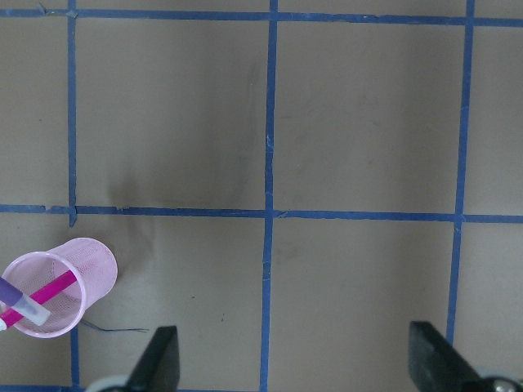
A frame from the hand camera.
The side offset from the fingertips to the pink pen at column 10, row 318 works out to 25.7 centimetres to the left.
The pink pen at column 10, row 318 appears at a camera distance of 36.5 centimetres.
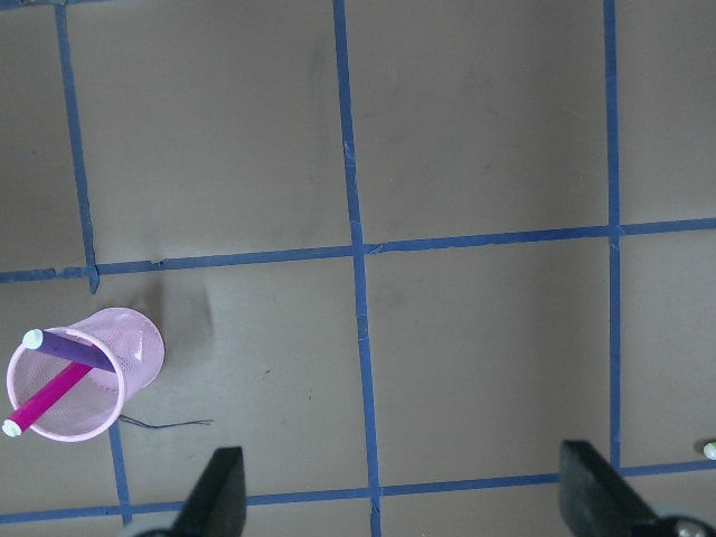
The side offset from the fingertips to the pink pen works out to 24.2 centimetres to the left.
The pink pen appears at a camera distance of 41.4 centimetres.
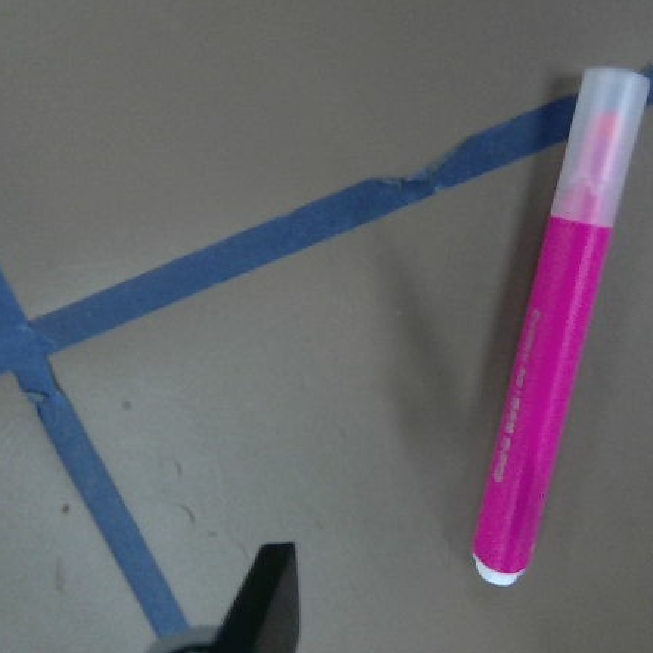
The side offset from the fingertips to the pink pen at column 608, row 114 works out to 3.2 centimetres to the right.
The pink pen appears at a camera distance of 16.4 centimetres.
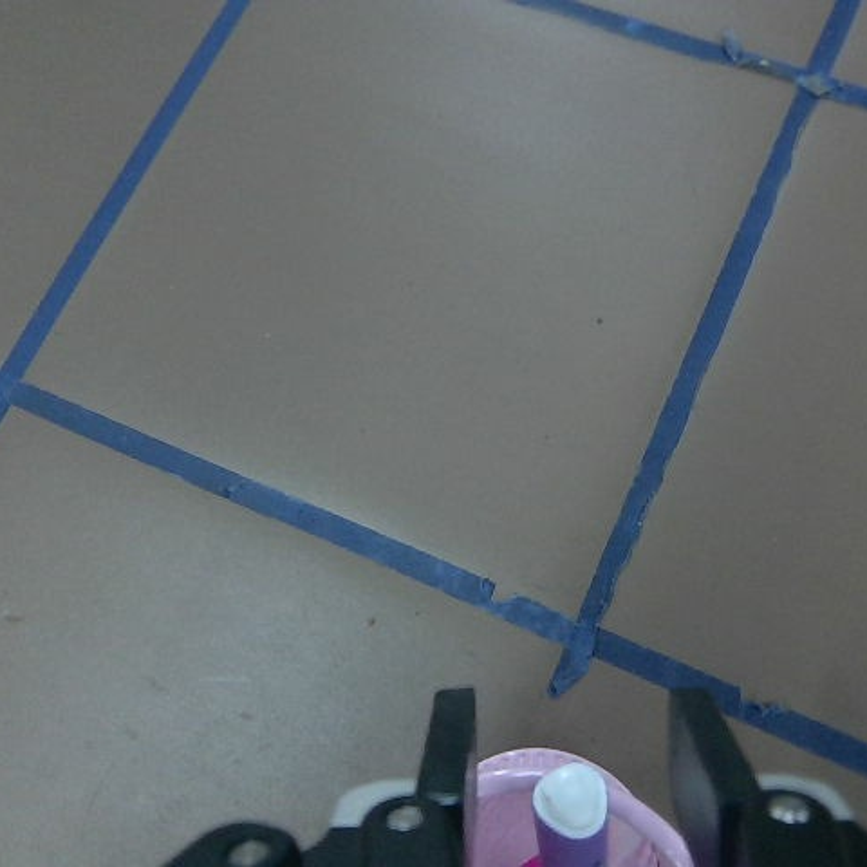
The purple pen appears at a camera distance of 17.0 centimetres.
